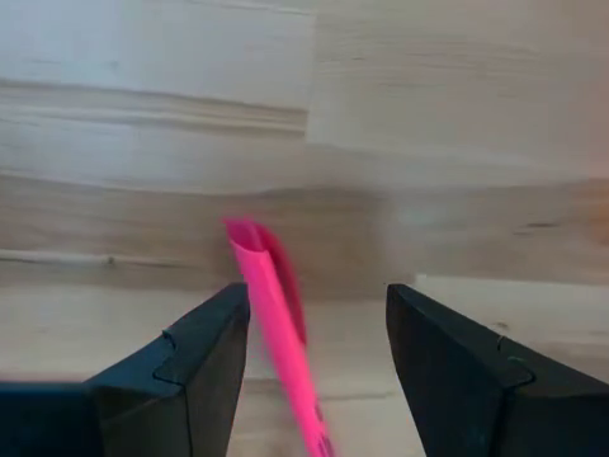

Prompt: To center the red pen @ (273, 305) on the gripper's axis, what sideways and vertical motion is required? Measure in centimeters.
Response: 1.5 cm to the left; 1.7 cm down

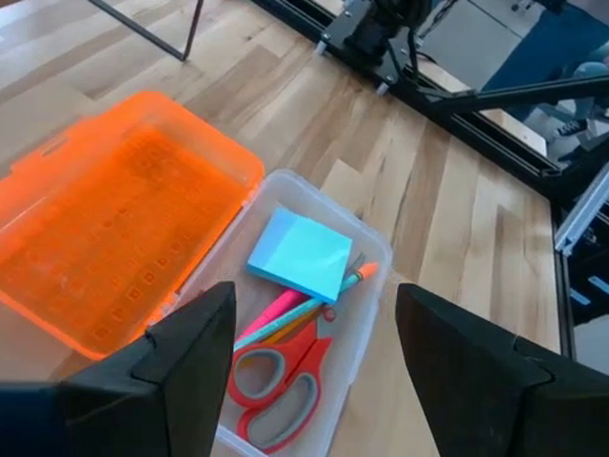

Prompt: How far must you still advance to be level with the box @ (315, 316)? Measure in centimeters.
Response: 18.4 cm

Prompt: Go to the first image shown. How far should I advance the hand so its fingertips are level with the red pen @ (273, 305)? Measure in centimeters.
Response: 3.0 cm

